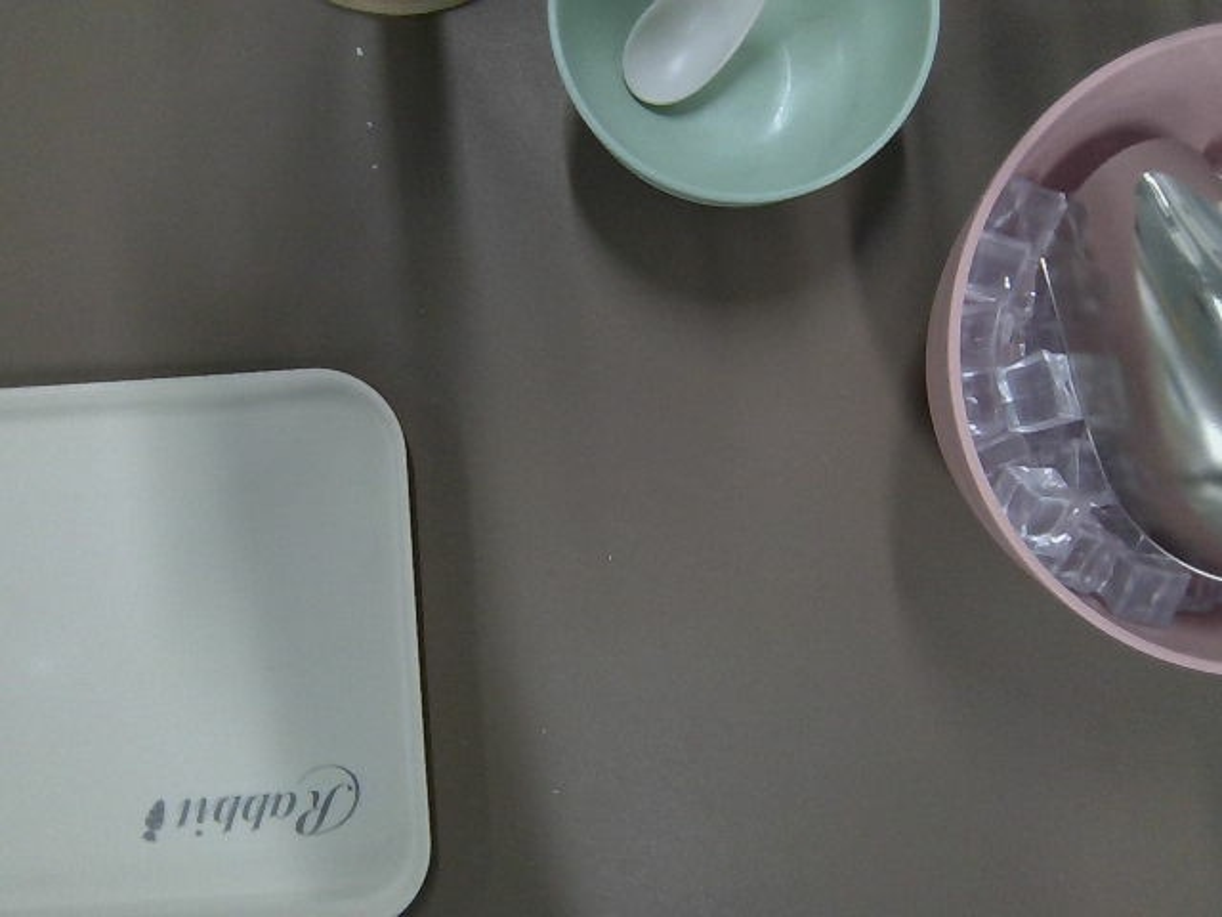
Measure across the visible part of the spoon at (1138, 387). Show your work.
True span ≈ 12.8 cm
Edges: (1138, 144), (1138, 524)
Span in the image = 524 − 144 = 380 px
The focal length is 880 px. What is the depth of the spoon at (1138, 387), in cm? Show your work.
Distance from the camera = focal length × true span ÷ span in the image = 880 × 12.8 ÷ 380 = 29.6 cm
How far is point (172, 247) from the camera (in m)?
0.356
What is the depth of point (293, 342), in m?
0.357
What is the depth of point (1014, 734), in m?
0.359
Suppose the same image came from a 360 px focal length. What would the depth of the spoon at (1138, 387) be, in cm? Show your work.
Distance from the camera = focal length × true span ÷ span in the image = 360 × 12.8 ÷ 380 = 12.1 cm
